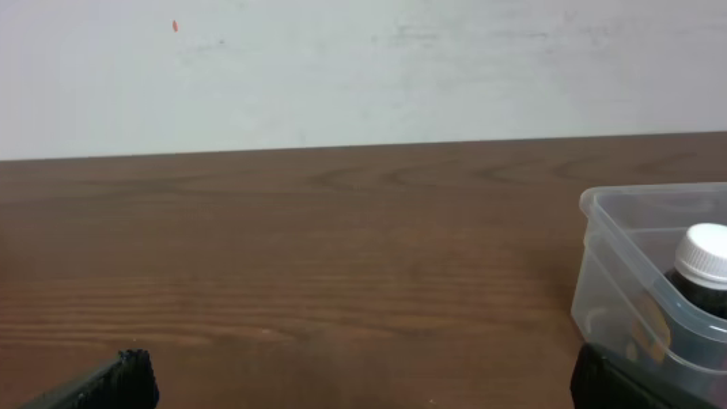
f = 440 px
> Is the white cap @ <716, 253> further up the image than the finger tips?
Yes.
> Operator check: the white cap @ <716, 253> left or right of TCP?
I'm going with right.
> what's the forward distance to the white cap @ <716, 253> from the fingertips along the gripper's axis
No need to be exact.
4 in forward.
